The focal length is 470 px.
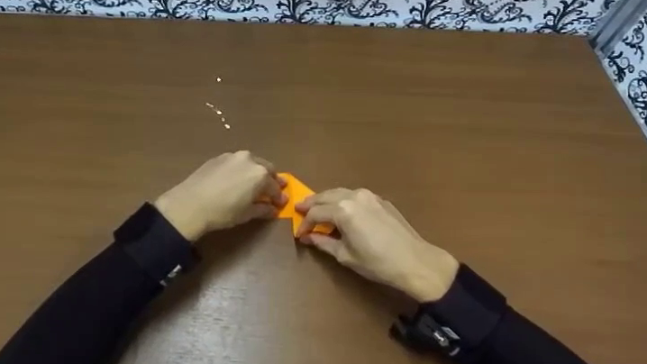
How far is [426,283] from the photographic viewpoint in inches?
20.54

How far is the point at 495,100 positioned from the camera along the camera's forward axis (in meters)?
0.880

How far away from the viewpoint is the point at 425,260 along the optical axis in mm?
530

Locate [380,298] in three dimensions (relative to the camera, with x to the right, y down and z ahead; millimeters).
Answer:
(62, 135, 602)

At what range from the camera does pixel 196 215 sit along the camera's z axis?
1.610ft

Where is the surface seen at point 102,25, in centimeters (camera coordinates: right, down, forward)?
(-41.8, -29.8, 81.3)

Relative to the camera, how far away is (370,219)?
537 millimetres

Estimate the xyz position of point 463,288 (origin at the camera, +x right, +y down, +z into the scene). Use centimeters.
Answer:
(13.1, 10.2, 52.0)

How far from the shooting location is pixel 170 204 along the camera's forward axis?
19.13 inches

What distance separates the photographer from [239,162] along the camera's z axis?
0.538m

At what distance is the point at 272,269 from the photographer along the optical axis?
0.591m

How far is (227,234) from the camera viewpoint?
0.607 meters
